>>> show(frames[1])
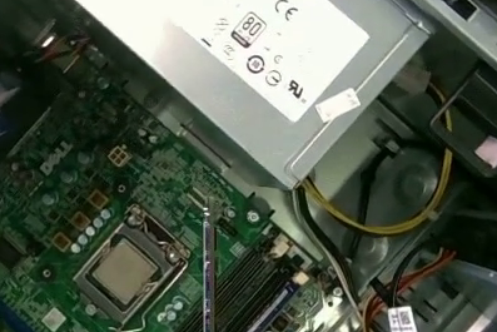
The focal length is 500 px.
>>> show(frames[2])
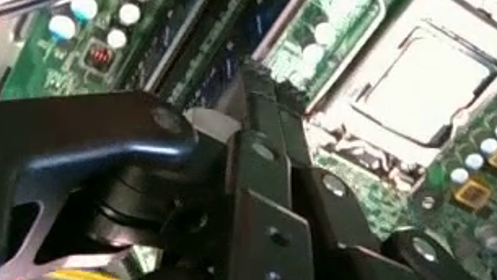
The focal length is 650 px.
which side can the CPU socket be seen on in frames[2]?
right
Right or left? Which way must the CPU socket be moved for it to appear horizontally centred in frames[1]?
right
